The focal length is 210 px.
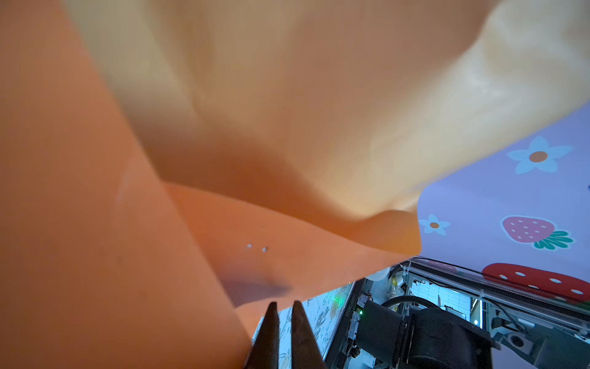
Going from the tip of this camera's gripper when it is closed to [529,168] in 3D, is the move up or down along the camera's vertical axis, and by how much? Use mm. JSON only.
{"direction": "up", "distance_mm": 89}

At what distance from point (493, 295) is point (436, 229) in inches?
7.68

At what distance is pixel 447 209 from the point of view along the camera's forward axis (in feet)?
1.497

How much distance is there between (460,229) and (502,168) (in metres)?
0.160

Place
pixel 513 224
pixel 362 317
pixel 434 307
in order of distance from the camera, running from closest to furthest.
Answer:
pixel 434 307
pixel 362 317
pixel 513 224

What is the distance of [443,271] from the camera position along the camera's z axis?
22.00 inches

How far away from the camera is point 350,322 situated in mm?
291

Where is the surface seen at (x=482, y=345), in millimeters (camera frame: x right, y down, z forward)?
(217, 157, 226)

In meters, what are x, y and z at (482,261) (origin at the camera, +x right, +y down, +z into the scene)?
(0.463, 0.149, 0.483)

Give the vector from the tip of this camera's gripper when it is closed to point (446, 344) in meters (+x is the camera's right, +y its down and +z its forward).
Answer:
(0.177, 0.104, 0.131)

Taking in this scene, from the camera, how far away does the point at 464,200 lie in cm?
42.6

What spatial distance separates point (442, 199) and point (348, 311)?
33.2cm

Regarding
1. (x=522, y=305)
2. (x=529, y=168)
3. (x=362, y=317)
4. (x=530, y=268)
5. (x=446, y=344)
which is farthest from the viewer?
(x=522, y=305)

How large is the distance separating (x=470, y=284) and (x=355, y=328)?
1.420 feet

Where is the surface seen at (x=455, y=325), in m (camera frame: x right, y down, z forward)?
(0.196, 0.142, 0.237)

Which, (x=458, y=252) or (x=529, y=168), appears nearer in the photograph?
(x=529, y=168)

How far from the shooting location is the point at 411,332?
253 millimetres

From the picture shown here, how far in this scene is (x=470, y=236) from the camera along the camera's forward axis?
0.462 metres

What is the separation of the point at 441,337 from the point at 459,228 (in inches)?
13.01

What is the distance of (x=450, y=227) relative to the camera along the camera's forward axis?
0.477m

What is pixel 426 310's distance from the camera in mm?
259

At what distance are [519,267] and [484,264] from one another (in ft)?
0.182

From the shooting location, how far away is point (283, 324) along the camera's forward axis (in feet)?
0.523

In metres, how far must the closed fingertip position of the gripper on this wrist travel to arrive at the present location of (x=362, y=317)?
0.253

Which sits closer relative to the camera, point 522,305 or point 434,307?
point 434,307

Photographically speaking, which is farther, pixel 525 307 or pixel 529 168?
pixel 525 307
